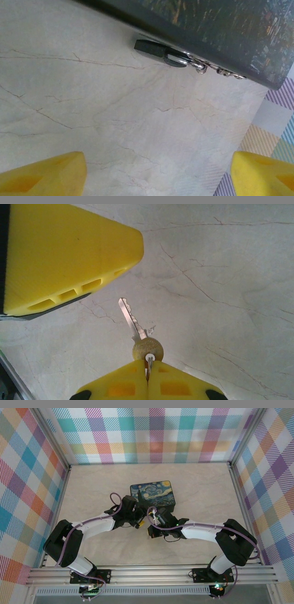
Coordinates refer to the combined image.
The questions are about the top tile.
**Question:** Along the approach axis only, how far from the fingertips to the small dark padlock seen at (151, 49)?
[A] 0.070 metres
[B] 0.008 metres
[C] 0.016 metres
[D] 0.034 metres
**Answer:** [A]

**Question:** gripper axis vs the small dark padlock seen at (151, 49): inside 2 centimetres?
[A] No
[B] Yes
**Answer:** [A]

